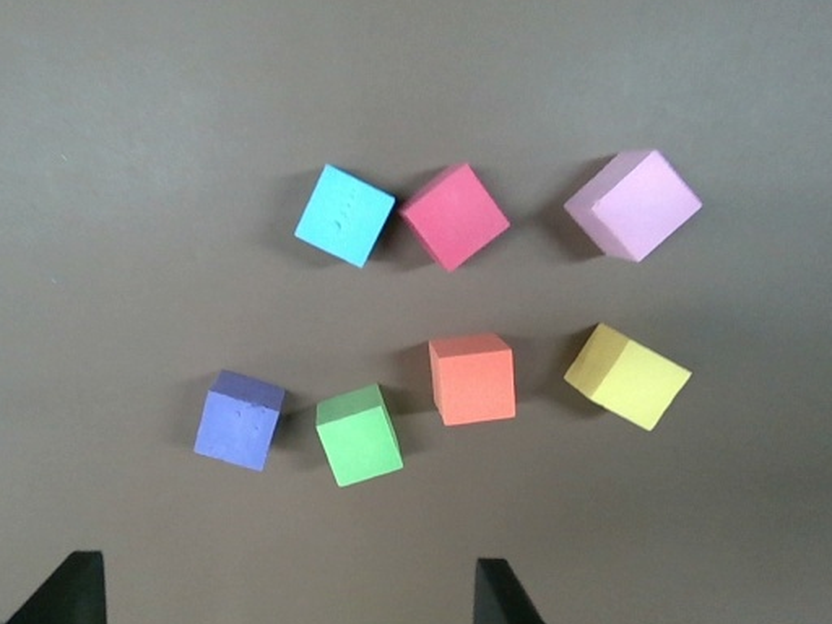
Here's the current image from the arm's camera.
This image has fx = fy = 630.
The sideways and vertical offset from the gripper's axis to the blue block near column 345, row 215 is 2.1 cm to the right and 13.9 cm up.
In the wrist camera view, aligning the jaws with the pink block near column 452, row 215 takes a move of 10.4 cm to the right and 14.0 cm up.
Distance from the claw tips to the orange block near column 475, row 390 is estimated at 38.2 cm.
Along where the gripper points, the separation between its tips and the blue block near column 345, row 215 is 33.4 cm.
